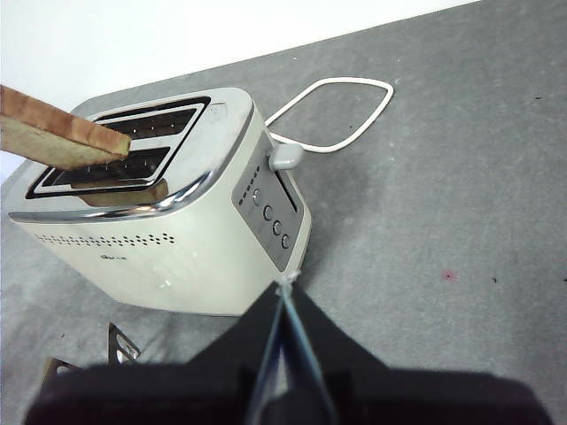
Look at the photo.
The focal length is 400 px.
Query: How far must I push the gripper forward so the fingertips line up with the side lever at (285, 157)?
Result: About 0.219 m along the axis.
